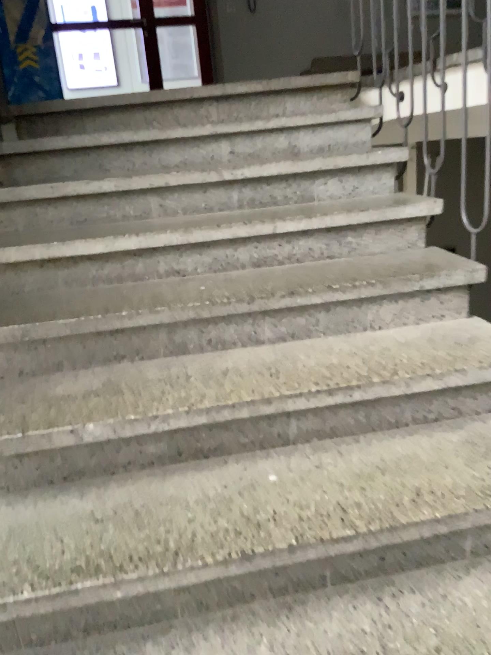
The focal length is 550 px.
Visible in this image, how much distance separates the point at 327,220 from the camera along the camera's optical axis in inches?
70.5

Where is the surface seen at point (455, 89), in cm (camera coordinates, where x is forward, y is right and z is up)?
(165, 63, 69)

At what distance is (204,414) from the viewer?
1.28 meters

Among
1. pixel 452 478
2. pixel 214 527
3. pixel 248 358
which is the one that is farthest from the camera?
pixel 248 358

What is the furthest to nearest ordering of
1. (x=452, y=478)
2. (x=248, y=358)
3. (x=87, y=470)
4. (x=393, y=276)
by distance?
(x=393, y=276) → (x=248, y=358) → (x=87, y=470) → (x=452, y=478)

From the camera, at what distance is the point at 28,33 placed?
3.48m

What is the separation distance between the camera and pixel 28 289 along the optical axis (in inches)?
68.7

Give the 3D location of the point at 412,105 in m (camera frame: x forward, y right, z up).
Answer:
(1.91, 0.58, 0.75)

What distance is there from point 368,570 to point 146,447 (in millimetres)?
561

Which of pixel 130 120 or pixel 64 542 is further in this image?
pixel 130 120

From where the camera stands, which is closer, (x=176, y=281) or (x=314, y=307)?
(x=314, y=307)

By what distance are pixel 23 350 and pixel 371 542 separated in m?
1.02

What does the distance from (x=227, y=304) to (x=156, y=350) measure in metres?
0.24

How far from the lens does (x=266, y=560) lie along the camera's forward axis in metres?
1.04

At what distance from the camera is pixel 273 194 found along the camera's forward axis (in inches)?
80.1

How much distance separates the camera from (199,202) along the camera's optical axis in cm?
201

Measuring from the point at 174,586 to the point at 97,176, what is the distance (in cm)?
160

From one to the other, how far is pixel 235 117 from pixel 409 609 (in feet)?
6.21

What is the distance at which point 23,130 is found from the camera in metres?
2.34

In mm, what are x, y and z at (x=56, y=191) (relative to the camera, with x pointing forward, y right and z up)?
(1989, -680, 464)

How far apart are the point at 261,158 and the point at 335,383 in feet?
3.79

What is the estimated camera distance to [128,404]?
1.32 metres
